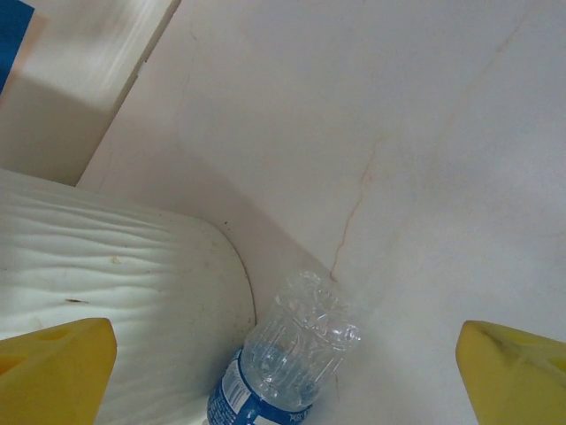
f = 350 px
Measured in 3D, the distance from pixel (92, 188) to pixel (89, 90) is 14.8 centimetres.
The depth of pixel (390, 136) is 24.7 centimetres.
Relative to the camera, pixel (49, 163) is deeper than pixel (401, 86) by 32.9 centimetres.
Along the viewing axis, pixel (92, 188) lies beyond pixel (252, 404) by 33.0 centimetres.
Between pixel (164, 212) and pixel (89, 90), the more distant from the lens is pixel (89, 90).
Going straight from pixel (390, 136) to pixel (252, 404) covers 20.0 centimetres.
